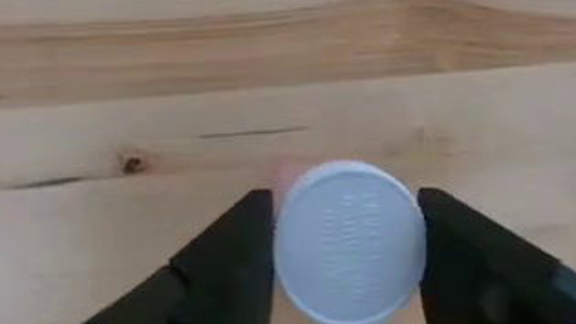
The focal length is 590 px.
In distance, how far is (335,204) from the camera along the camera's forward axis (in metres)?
0.097

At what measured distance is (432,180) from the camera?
0.525ft

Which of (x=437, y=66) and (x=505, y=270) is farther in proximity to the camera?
(x=437, y=66)

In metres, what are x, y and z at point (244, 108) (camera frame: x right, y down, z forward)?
(-0.012, -0.014, 0.157)

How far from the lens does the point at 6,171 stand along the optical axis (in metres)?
0.155

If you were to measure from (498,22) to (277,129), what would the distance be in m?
0.067

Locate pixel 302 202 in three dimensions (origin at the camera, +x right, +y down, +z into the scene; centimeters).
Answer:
(0.2, 0.6, 9.7)

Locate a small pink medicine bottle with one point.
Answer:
[344, 249]

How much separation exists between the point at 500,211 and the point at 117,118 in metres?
0.105

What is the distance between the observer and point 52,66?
0.154 m

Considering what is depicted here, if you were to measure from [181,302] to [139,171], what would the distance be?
0.096 metres

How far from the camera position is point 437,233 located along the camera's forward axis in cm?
9.0

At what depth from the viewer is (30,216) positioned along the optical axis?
156mm

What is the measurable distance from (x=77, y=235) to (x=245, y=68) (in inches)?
2.44

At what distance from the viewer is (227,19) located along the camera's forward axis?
15.5 cm

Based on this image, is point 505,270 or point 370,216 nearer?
point 505,270

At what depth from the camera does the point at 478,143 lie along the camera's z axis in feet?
0.526

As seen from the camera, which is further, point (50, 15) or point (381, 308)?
point (50, 15)
